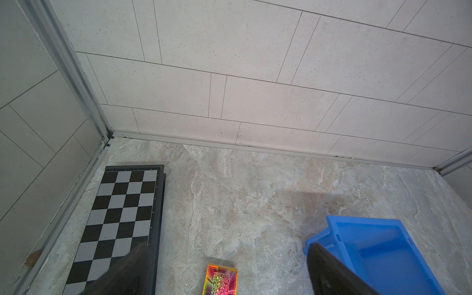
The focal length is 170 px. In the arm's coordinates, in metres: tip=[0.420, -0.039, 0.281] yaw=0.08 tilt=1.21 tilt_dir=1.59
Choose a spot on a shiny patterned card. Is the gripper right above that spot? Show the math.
Shiny patterned card: pixel (222, 275)
Where the gripper would land: (209, 287)
Offset right in the picture ≈ 0.022 m
Offset up in the picture ≈ 0.015 m
Picture right, in the arm's axes = (cos(yaw), sin(yaw)) = (cos(0.08), sin(0.08)) = (0.997, 0.080)
Picture up, in the arm's axes = (-sin(yaw), cos(yaw)) = (-0.080, 0.997)
Move = offset right · picture right + offset up · picture up = 0.022 · (0.997, 0.080) + 0.015 · (-0.080, 0.997) = (0.021, 0.017) m
Target = tip + move = (0.420, -0.039) + (0.021, 0.017) = (0.441, -0.022) m
Length of the move = √(0.021² + 0.017²) = 0.027 m
Lined up (within 0.02 m)? 0.027 ≥ 0.02, so no
